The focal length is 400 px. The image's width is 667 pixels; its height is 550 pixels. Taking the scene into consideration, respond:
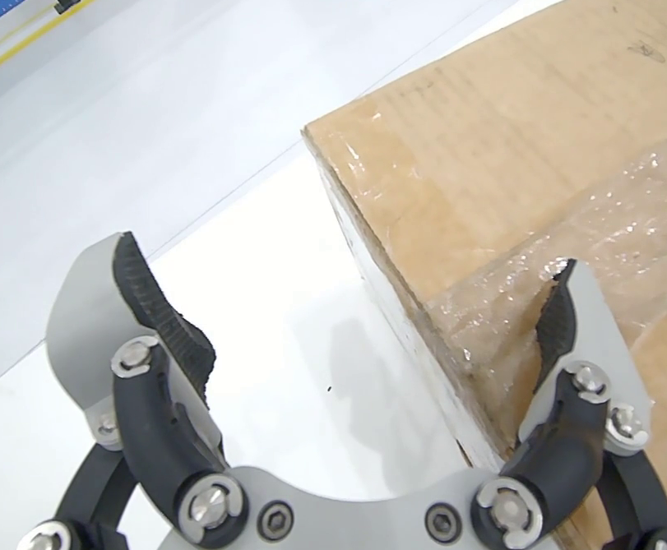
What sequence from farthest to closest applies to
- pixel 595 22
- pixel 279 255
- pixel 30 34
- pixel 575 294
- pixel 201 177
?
pixel 30 34
pixel 201 177
pixel 279 255
pixel 595 22
pixel 575 294

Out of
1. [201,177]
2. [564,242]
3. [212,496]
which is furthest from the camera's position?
[201,177]

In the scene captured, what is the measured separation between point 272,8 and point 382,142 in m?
1.804

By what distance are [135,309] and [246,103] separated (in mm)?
1468

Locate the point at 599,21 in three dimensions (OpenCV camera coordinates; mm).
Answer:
(119, -113, 157)

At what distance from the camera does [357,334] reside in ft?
0.971

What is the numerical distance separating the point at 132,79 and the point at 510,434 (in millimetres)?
1948

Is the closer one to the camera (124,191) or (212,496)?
(212,496)

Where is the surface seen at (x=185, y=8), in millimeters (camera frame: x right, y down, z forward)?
(-689, -1228, 1734)

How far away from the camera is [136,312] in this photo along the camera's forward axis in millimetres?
81

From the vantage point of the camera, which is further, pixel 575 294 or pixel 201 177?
pixel 201 177

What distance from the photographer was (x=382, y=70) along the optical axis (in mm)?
1295

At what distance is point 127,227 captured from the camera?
1.287 metres

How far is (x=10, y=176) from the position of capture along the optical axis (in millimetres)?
1545

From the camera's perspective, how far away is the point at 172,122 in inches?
56.51

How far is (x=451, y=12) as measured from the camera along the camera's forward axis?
132.8 centimetres

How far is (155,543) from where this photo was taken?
265 mm

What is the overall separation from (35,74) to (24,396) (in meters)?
2.167

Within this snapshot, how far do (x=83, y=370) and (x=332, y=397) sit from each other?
220 millimetres

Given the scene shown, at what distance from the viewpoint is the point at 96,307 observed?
0.260 feet

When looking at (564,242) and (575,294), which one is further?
(564,242)

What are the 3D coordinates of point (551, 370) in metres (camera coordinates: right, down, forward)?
(0.045, 0.020, 0.080)

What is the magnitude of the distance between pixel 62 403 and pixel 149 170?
3.993ft
